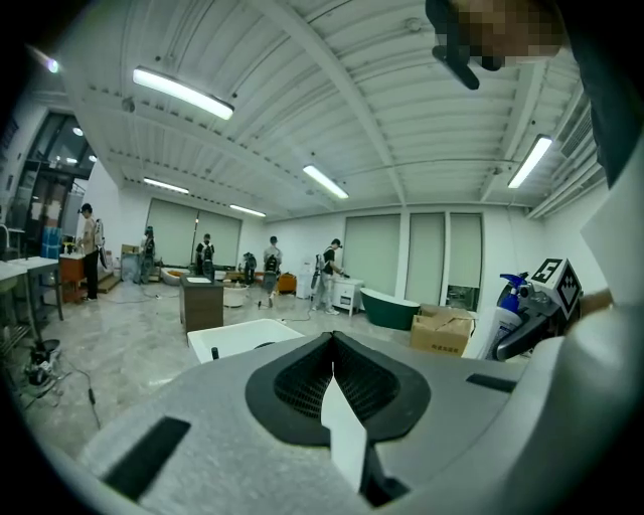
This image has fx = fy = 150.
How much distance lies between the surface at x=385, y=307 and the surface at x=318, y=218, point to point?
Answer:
3.20 m
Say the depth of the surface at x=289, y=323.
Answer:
2.54 m
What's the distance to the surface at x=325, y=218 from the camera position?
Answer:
4.49 m
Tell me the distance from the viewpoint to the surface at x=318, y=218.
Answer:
4.63 m
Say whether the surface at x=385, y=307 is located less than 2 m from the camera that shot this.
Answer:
No
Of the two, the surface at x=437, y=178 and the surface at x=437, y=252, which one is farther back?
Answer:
The surface at x=437, y=252
